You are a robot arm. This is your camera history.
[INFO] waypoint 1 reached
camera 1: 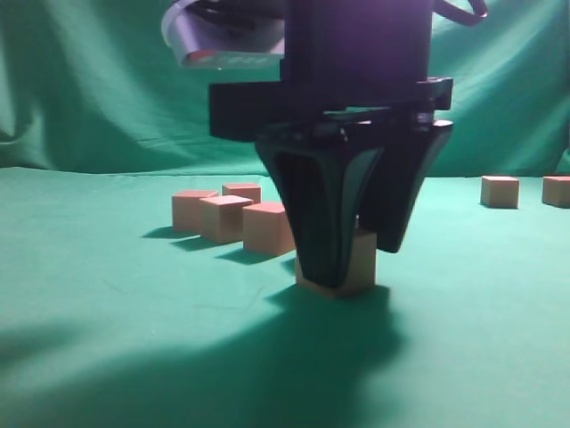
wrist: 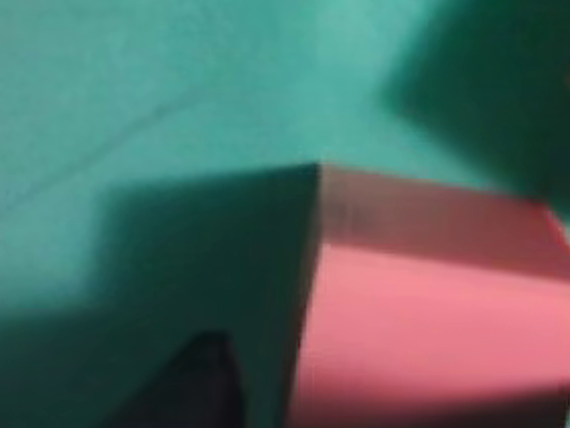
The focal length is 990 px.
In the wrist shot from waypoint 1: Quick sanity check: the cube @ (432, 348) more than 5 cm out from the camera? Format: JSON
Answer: {"estimate": true}
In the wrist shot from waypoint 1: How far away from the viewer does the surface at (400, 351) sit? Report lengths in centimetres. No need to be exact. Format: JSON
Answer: {"estimate_cm": 10}
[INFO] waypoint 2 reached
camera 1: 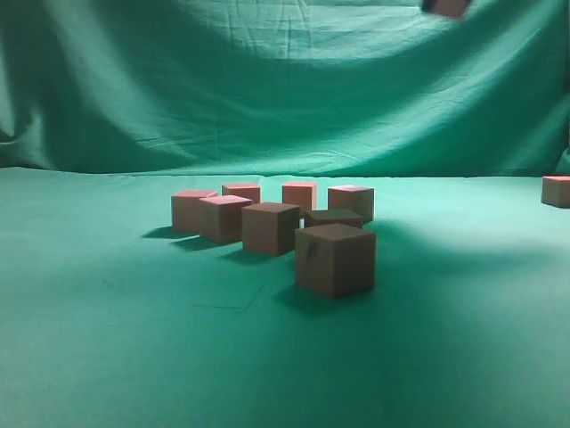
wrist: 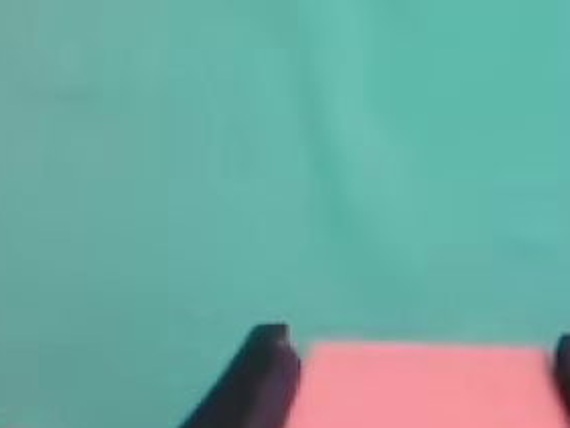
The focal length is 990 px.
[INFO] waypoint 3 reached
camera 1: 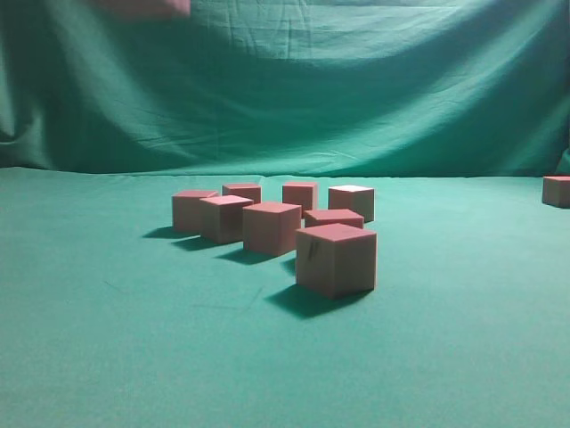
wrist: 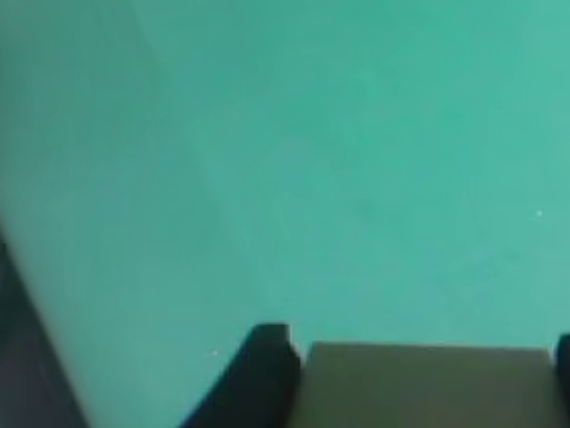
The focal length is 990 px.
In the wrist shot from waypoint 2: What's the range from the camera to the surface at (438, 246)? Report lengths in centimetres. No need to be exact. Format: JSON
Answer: {"estimate_cm": 32}
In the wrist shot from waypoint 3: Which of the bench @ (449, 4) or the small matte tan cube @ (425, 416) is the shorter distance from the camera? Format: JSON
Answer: {"estimate": "small matte tan cube"}
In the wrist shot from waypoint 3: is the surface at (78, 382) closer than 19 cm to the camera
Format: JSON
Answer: {"estimate": false}
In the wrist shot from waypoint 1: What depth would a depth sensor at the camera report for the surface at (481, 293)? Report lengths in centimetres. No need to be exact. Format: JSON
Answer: {"estimate_cm": 10}
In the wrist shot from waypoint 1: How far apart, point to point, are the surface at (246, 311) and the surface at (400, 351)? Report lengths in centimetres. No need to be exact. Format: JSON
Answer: {"estimate_cm": 4}
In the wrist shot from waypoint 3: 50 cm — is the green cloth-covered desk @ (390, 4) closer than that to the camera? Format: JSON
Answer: {"estimate": true}
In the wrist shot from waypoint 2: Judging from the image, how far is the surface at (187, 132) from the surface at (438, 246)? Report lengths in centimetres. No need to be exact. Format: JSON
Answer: {"estimate_cm": 10}
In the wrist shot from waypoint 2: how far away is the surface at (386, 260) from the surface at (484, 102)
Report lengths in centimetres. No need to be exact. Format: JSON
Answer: {"estimate_cm": 6}
